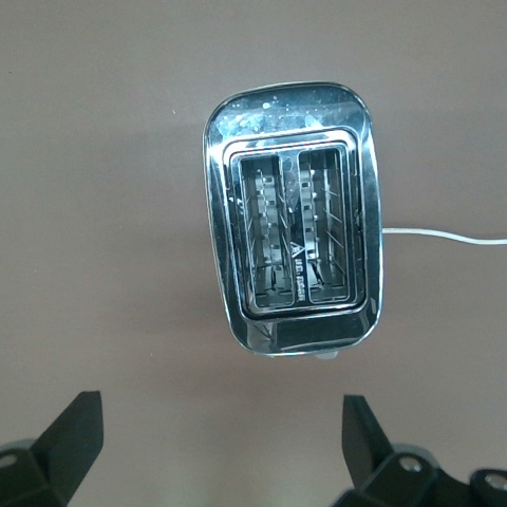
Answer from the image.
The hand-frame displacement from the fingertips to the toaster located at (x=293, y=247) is 49 mm right, 42 mm up and 215 mm forward.
